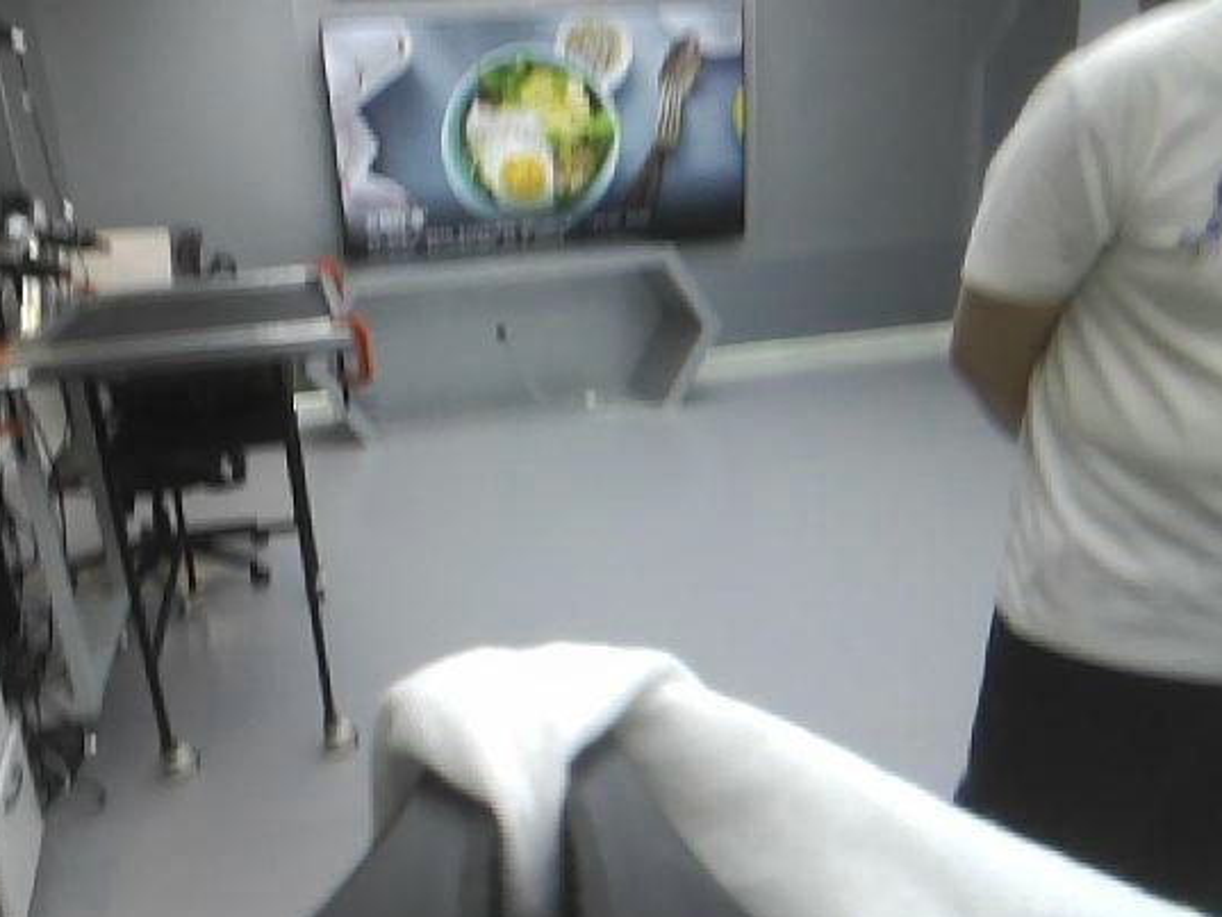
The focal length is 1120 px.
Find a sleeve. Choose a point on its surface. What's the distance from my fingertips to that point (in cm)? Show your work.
Where the fingertips would meet: at (540, 785), depth ≈ 12.0 cm
Sleeve: at (1047, 217), depth ≈ 105.3 cm
Forward = object depth − fingertip depth = 105.3 − 12.0 = 93.3 cm
Right of the fingertips ≈ 48.2 cm
Down from the fingertips ≈ -28.5 cm
Total distance = √(forward² + right² + down²) = √(93.3² + 48.2² + (-28.5)²) = 108.8 cm
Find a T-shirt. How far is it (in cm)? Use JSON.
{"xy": [1123, 187], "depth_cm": 100.8}
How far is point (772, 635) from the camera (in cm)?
297.9
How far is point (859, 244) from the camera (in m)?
5.465
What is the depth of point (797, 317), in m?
5.513
